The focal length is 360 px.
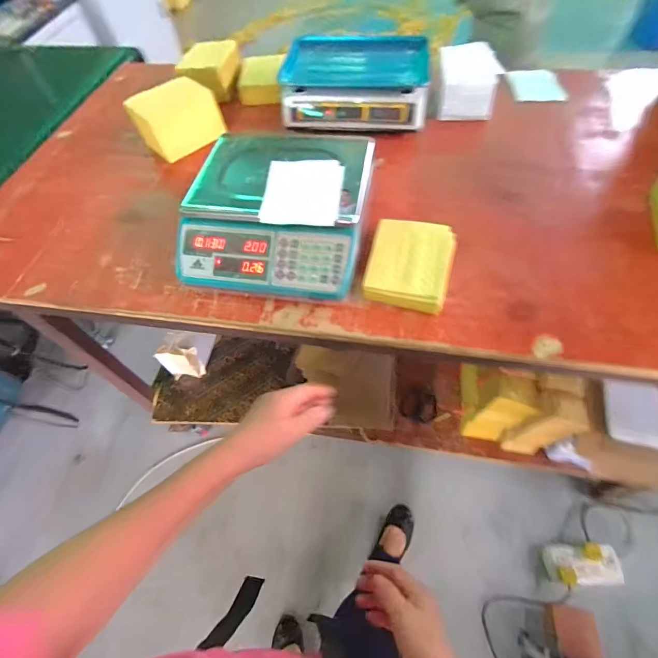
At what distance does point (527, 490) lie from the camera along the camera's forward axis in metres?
1.171

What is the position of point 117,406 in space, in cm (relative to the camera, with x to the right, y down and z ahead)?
(-77.9, 28.7, 134.0)

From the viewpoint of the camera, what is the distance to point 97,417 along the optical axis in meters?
1.317

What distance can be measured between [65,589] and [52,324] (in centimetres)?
68.3

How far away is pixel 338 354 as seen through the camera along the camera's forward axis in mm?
966

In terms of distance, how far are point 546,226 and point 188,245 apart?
2.066 feet

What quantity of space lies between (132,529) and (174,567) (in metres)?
1.008

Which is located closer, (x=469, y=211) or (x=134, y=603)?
(x=469, y=211)

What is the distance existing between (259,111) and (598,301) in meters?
0.869

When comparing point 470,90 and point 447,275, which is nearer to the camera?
point 447,275

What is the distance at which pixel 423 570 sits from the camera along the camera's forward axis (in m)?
1.141

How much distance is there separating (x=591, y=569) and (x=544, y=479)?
26.0 cm

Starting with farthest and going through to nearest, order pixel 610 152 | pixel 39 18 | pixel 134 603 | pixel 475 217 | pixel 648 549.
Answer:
pixel 39 18 > pixel 648 549 > pixel 134 603 > pixel 610 152 > pixel 475 217

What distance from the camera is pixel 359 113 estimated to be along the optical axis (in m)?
0.800

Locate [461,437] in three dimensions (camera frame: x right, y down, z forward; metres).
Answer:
(0.349, 0.284, 0.956)

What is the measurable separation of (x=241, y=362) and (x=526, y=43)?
2287mm

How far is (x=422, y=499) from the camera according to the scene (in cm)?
121.7

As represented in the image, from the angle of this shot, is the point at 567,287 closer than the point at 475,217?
Yes

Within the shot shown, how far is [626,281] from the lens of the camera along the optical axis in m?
0.565

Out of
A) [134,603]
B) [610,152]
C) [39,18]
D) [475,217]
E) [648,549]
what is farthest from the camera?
[39,18]

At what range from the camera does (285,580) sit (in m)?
1.158

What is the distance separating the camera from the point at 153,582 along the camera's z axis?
3.523 ft

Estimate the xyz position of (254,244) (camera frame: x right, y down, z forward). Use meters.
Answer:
(-0.119, -0.136, 0.585)
